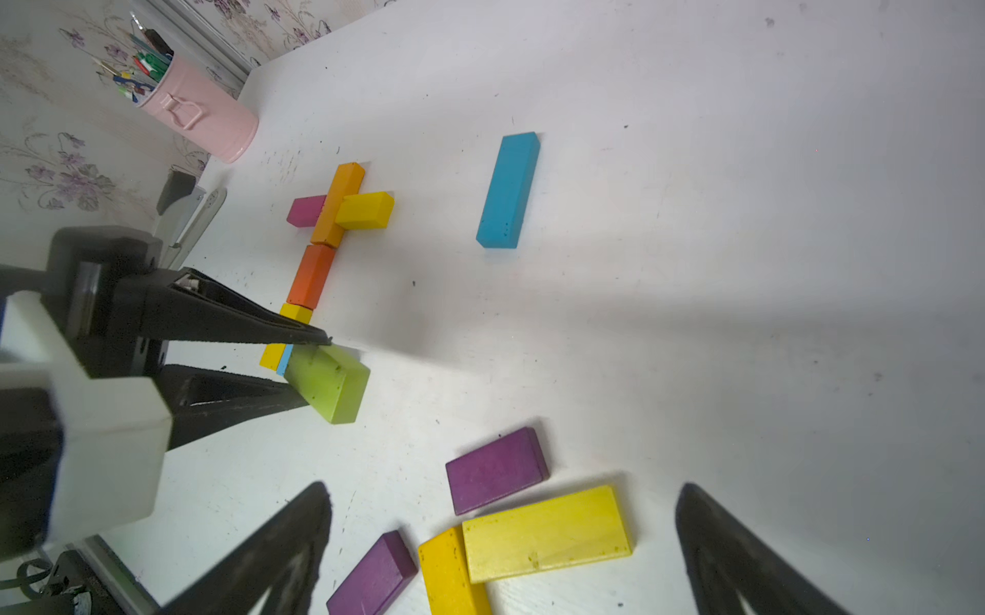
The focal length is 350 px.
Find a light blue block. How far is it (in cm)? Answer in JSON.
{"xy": [500, 223], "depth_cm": 25.5}
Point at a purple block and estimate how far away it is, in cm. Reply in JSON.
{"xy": [500, 468], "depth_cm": 20.0}
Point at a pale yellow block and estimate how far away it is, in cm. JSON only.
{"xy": [569, 530], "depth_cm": 17.6}
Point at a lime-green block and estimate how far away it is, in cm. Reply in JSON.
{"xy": [326, 374], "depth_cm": 19.6}
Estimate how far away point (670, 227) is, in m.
0.214
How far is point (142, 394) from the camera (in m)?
0.102
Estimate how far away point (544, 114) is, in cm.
29.1
